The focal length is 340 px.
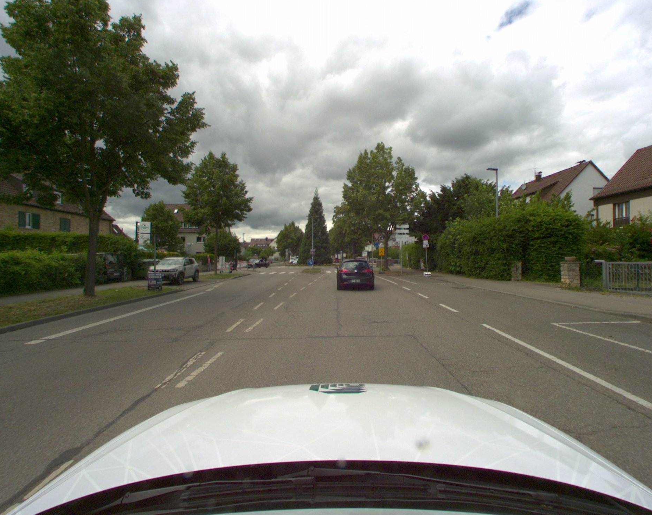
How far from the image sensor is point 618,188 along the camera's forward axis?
26187mm

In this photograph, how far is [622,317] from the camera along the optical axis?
7.81 m

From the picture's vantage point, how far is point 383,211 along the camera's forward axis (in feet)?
91.9

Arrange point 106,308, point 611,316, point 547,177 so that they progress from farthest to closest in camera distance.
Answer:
point 547,177 → point 106,308 → point 611,316

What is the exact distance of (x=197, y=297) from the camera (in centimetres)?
1390

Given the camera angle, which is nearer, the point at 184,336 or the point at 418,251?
the point at 184,336

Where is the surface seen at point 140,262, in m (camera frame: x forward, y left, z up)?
(23.67, 12.78, -0.33)

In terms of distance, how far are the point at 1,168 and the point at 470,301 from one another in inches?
587

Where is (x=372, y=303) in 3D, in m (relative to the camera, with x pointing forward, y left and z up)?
(10.94, -1.55, -1.48)

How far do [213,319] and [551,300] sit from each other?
1015 centimetres

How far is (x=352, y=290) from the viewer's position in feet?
49.8

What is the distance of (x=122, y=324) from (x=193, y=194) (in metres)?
23.2

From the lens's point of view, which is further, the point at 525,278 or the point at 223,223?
the point at 223,223

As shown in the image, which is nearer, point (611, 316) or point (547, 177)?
point (611, 316)

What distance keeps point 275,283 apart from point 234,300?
805cm

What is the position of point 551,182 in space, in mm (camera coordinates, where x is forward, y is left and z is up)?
(37769, -25702, 8475)

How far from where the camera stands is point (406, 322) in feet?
25.4

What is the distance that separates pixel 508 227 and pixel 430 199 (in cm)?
1178

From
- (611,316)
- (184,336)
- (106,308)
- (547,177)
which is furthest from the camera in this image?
(547,177)

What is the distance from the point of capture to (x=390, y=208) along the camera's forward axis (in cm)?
2850

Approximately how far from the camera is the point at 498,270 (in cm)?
1762

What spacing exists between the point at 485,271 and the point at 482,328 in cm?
1355

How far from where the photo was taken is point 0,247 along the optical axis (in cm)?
2264
